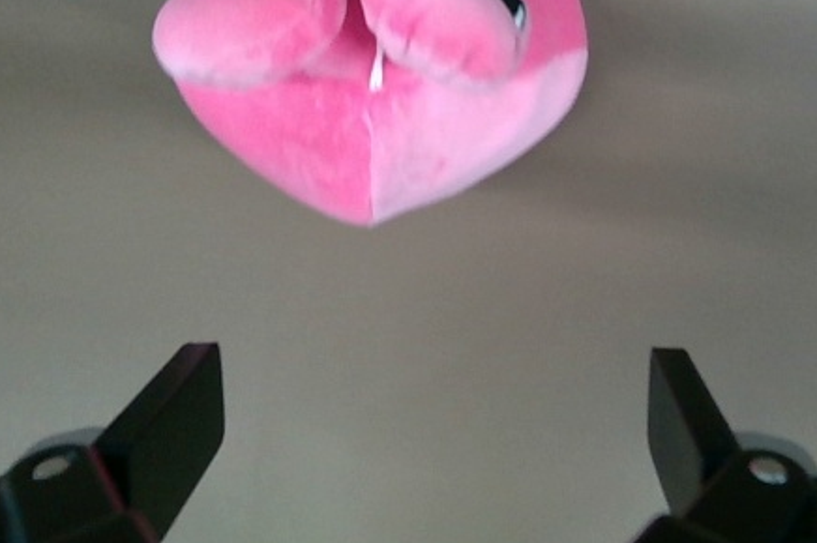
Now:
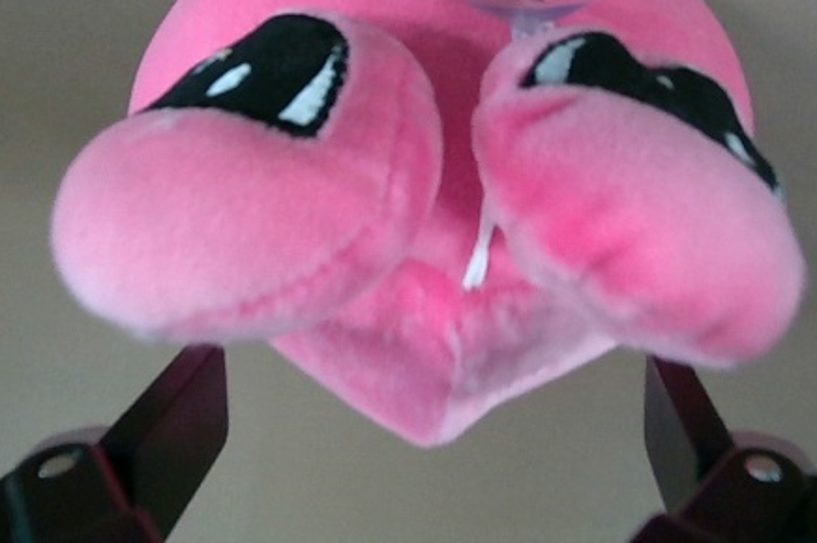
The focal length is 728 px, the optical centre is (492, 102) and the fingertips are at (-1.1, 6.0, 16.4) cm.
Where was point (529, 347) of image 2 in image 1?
[417, 129]
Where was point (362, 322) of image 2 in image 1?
[320, 129]
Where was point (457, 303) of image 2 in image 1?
[369, 101]
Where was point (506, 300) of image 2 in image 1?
[396, 97]
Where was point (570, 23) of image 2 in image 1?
out of view
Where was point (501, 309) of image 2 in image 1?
[394, 103]
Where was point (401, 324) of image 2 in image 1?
[342, 125]
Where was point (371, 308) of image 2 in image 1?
[323, 114]
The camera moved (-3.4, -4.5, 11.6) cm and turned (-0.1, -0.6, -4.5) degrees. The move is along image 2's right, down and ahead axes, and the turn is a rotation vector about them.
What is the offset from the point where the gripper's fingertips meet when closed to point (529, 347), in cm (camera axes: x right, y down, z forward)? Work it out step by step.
Same point in image 1: (417, 129)
Lens distortion: small
Without the rotation = (417, 129) rotated by (0.1, 0.6, 4.5) degrees = (423, 122)
Parallax in y = 122 − 347 = -225 px
Pixels from centre = 122 − 102 = 20 px
Depth = (focal length × move down − pixels from centre × move ahead) / parallax = (728 × (-4.5) − 20 × 11.6) / (-225) = (-3276 − 232) / (-225) = -3508 / (-225) = 15.6 cm
Right of the camera = (x − centre x) × depth / focal length = (529 − 492) × 15.6 / 728 = 0.8 cm
Down from the camera = (y − centre y) × depth / focal length = (347 − 102) × 15.6 / 728 = 5.2 cm
From the fingertips = (right, down, depth) − fingertips = (0.8, 5.2, 15.6) − (-1.1, 6.0, 16.4) = (1.9, -0.8, -0.8) cm
Would the fingertips close on that exact spot? yes
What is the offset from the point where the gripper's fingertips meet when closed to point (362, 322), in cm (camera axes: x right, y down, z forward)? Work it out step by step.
Same point in image 1: (320, 129)
Lens distortion: small
Without the rotation = (320, 129) rotated by (0.1, 0.6, 4.5) degrees = (326, 114)
Parallax in y = 114 − 322 = -208 px
Pixels from centre = 114 − 102 = 12 px
Depth = (focal length × move down − pixels from centre × move ahead) / parallax = (728 × (-4.5) − 12 × 11.6) / (-208) = (-3276 − 139.2) / (-208) = -3415.2 / (-208) = 16.4 cm
Right of the camera = (x − centre x) × depth / focal length = (362 − 492) × 16.4 / 728 = -2.9 cm
Down from the camera = (y − centre y) × depth / focal length = (322 − 102) × 16.4 / 728 = 5.0 cm
From the fingertips = (right, down, depth) − fingertips = (-2.9, 5.0, 16.4) − (-1.1, 6.0, 16.4) = (-1.8, -1.0, 0.0) cm
Would the fingertips close on that exact spot? yes
